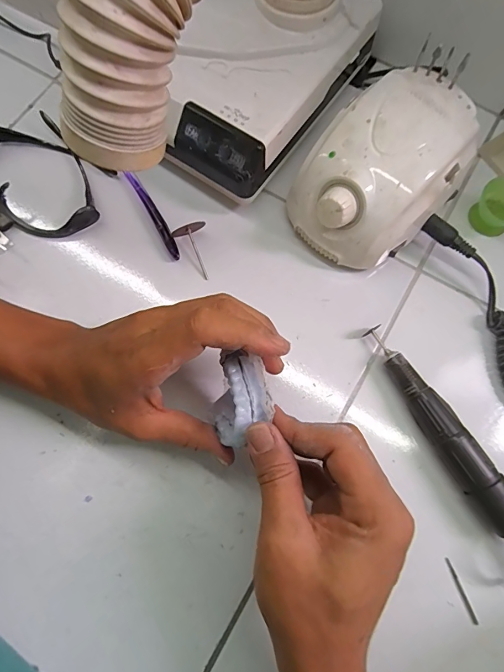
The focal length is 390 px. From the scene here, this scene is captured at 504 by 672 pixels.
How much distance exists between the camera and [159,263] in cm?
34.3

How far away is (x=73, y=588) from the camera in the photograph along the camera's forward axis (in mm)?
278

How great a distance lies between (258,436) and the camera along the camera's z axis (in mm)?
227

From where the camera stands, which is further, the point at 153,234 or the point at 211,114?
the point at 153,234

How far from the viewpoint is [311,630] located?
0.186m

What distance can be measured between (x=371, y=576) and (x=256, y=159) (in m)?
0.283

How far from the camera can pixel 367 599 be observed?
187mm

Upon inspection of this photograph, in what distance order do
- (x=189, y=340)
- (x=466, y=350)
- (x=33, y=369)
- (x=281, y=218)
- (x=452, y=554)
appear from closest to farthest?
(x=189, y=340)
(x=33, y=369)
(x=452, y=554)
(x=466, y=350)
(x=281, y=218)

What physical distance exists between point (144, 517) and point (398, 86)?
0.374 m

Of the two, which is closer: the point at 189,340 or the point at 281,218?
the point at 189,340

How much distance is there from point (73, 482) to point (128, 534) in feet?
0.187

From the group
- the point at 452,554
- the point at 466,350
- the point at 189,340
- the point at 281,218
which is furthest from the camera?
the point at 281,218

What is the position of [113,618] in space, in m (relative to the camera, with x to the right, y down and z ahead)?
(-0.096, 0.196, 0.273)

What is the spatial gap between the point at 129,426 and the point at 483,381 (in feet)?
0.891

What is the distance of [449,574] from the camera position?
28.0 centimetres

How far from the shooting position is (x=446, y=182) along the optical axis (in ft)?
0.973

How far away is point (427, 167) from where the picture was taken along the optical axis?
0.285 m

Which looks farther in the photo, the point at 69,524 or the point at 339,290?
the point at 339,290

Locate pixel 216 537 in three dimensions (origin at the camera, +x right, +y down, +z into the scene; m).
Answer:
(-0.026, 0.148, 0.287)

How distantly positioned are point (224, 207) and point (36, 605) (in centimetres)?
34.0

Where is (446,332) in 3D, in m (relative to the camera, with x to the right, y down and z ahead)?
(0.164, -0.003, 0.330)

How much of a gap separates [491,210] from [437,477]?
23.5 centimetres

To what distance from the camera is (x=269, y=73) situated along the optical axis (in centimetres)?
31.2
